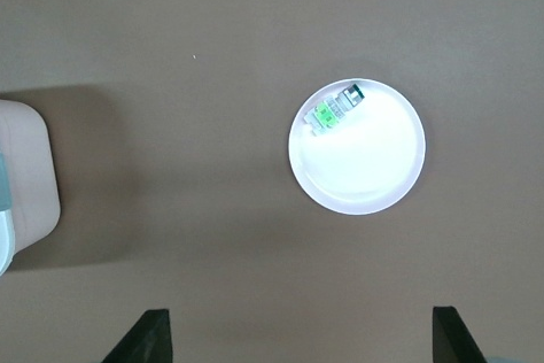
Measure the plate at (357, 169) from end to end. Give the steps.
Real size ≈ 18.5 cm
Edges: (288, 146), (425, 146)
Apparent size = 425 − 288 = 137 px
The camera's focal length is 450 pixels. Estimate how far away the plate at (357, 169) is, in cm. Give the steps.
Distance from the camera = focal length × real size ÷ apparent size = 450 × 18.5 ÷ 137 = 60.8 cm
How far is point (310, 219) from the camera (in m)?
0.63
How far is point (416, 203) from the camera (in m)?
0.62
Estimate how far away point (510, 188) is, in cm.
61.8
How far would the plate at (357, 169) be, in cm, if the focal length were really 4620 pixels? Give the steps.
Distance from the camera = focal length × real size ÷ apparent size = 4620 × 18.5 ÷ 137 = 623.9 cm
